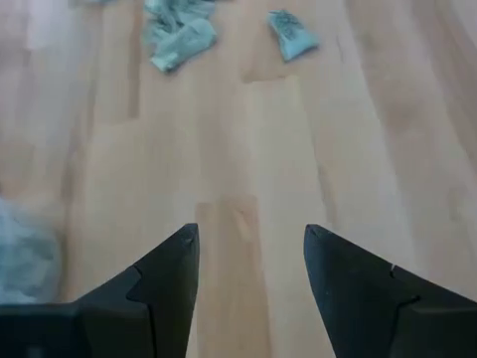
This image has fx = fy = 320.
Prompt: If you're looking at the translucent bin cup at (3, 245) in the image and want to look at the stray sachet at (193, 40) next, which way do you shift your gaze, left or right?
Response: right

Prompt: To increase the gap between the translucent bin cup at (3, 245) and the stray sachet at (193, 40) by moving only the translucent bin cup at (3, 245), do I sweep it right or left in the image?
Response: left

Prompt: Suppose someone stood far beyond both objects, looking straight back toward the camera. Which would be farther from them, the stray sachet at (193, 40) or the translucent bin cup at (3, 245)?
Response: the translucent bin cup

